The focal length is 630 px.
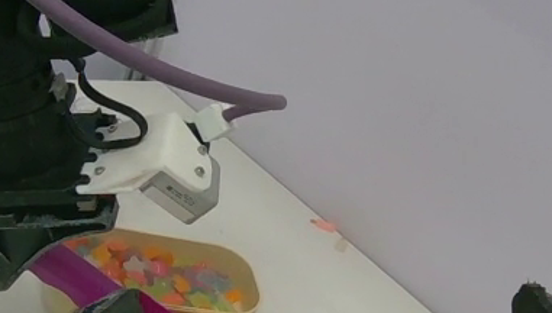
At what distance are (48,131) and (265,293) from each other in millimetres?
375

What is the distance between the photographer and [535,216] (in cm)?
66.5

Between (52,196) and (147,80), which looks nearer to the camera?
(52,196)

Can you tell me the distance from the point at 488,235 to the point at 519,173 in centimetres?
8.1

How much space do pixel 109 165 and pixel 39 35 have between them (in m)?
0.07

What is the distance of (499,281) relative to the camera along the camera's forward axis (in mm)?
699

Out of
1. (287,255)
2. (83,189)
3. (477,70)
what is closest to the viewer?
(83,189)

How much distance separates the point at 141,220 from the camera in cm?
69.6

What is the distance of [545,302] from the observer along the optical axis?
121mm

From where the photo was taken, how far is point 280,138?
0.90 meters

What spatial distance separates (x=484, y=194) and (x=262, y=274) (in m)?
0.27

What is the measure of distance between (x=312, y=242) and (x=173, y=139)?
46.7cm

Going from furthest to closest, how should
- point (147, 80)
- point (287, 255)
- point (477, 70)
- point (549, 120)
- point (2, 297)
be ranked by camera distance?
point (147, 80) → point (287, 255) → point (477, 70) → point (549, 120) → point (2, 297)

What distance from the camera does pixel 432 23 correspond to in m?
0.74

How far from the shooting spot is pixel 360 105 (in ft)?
2.65

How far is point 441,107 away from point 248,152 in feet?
1.05

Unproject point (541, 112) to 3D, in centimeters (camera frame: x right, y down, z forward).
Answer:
(28.4, -4.7, 65.6)

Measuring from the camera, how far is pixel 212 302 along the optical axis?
593 mm

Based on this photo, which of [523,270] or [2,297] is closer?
[2,297]

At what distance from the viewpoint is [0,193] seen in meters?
0.34

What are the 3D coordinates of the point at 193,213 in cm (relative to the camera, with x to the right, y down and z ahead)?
(-4.7, 3.4, 36.3)

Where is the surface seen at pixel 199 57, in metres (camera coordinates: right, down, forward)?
(-0.115, -0.149, 0.997)

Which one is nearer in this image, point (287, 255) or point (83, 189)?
point (83, 189)
